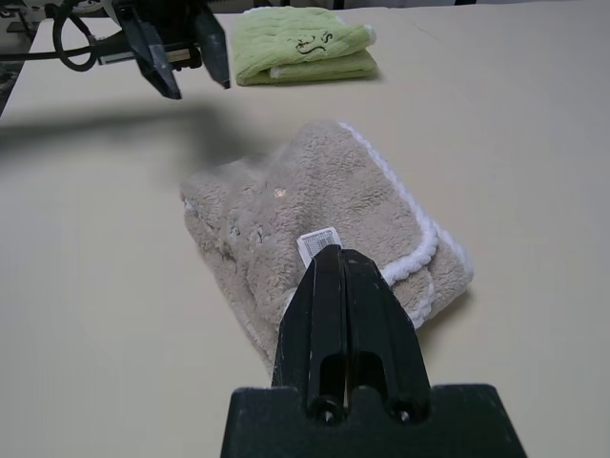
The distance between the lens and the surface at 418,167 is 13.5 in.
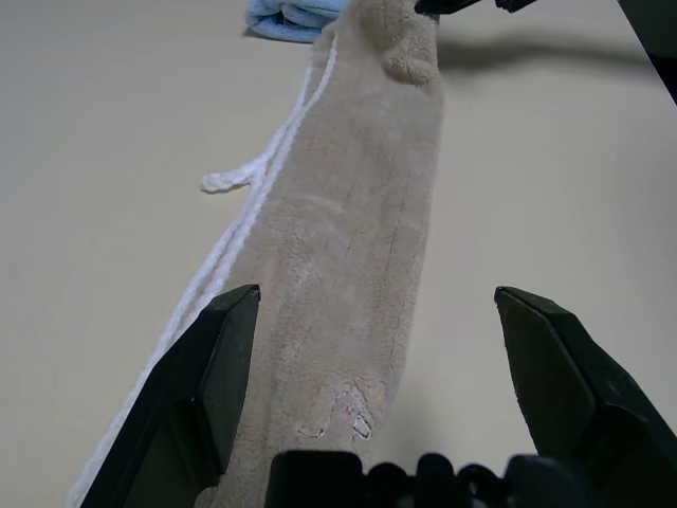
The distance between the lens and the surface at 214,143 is 11.5 in.
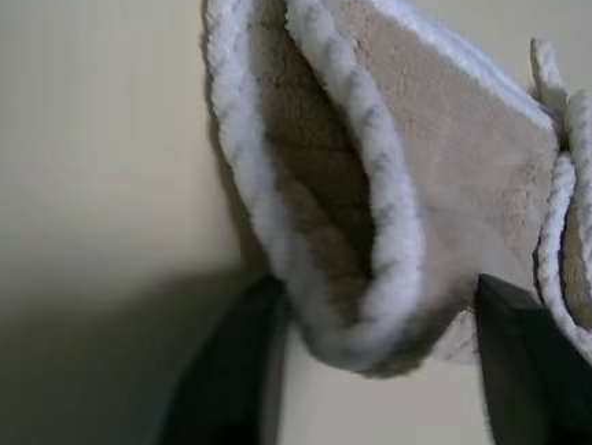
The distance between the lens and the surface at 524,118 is 7.5 in.
